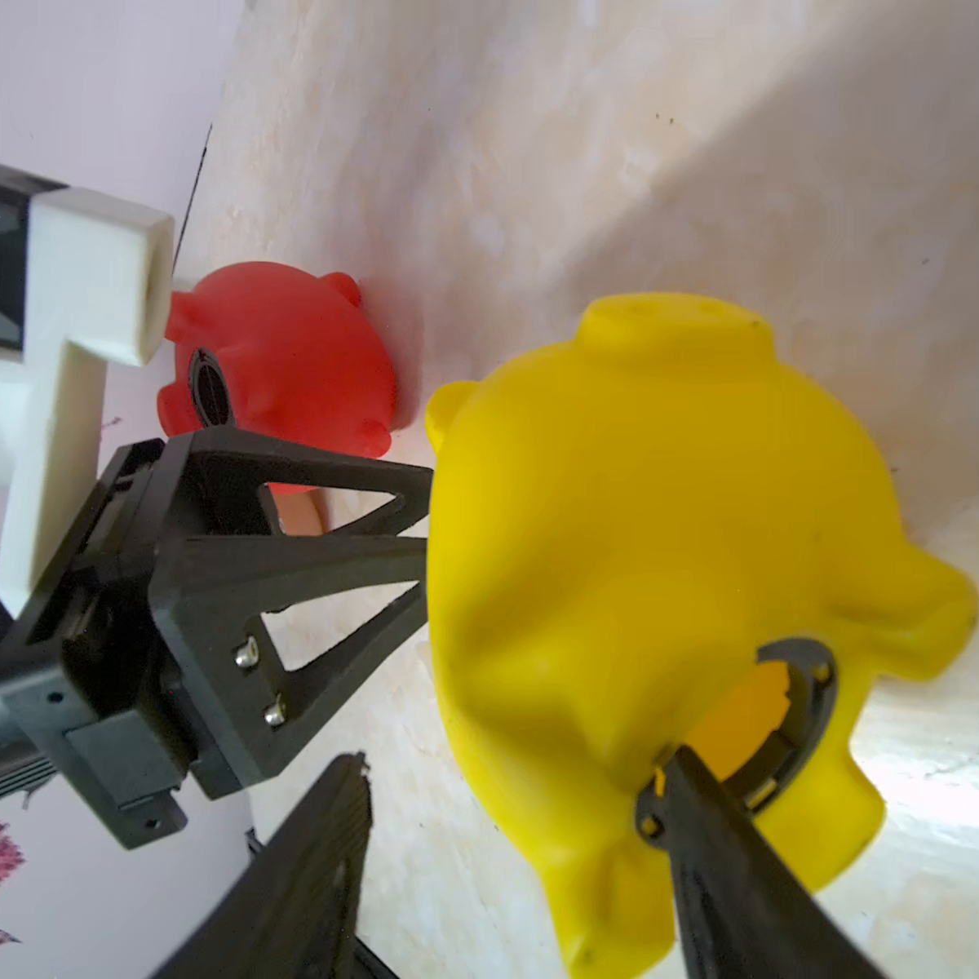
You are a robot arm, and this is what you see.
What left/right and up/down correction puts the yellow piggy bank dead ahead of the jaws (millimeters)? Roughly is fine. Answer: 10 right and 23 up
